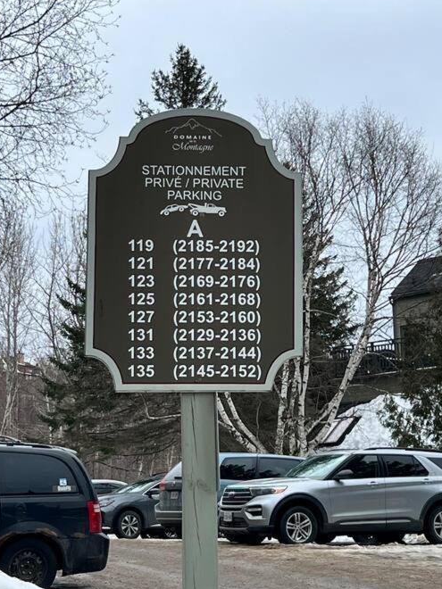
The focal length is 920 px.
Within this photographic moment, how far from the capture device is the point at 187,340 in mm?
6839

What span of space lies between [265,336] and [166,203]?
1.27 meters

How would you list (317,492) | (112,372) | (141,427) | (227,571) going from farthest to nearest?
(141,427), (317,492), (227,571), (112,372)

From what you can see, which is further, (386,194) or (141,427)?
(141,427)

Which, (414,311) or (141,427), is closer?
(414,311)

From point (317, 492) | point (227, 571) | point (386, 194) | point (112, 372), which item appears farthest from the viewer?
point (386, 194)

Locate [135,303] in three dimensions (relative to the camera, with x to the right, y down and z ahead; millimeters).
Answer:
(-642, 70, 6906)

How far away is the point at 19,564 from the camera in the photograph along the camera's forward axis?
33.3 ft

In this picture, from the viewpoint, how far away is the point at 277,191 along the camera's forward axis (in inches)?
283

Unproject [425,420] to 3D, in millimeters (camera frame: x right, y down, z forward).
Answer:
(5480, 3386, 24713)

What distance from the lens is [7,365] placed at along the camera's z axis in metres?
50.0

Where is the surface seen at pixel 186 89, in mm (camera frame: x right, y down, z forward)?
(-1425, -8387, 37770)

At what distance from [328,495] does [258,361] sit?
9.30m

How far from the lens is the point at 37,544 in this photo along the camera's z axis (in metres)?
10.3

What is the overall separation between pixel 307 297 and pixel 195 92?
12.8 metres

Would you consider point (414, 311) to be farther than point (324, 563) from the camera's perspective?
Yes

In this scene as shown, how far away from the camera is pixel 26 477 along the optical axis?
10517mm

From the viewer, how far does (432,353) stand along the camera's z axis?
80.9 ft

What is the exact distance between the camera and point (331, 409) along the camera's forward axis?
29196 mm

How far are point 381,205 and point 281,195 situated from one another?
22223mm

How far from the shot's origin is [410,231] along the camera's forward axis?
28.6 metres

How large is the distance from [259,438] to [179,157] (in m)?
28.6

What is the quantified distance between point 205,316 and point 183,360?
37cm
